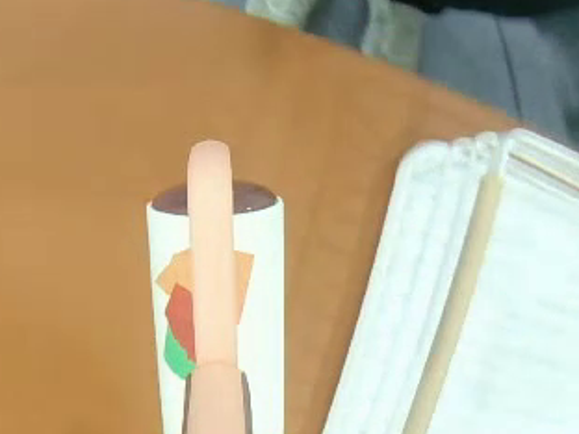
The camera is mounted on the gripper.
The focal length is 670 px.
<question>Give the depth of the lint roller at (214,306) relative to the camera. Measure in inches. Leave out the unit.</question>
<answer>6.5</answer>
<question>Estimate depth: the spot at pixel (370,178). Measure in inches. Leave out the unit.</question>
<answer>20.0</answer>
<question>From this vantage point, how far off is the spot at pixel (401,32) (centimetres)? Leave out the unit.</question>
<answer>128.4</answer>
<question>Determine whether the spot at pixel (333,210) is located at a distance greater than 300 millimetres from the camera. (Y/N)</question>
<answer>Y</answer>
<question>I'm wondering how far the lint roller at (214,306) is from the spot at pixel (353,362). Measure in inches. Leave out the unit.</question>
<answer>14.0</answer>
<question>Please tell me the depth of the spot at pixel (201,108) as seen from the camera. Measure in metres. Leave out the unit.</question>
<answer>0.468</answer>
